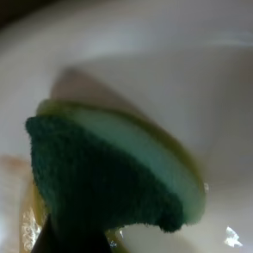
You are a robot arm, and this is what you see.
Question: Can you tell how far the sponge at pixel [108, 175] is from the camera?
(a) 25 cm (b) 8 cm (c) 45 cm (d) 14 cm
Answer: b

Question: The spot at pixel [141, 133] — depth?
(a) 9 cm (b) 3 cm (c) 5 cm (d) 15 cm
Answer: a

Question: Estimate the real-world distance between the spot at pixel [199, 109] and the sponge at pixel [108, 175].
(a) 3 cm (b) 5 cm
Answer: a

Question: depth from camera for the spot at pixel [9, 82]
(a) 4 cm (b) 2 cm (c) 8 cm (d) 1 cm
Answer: c

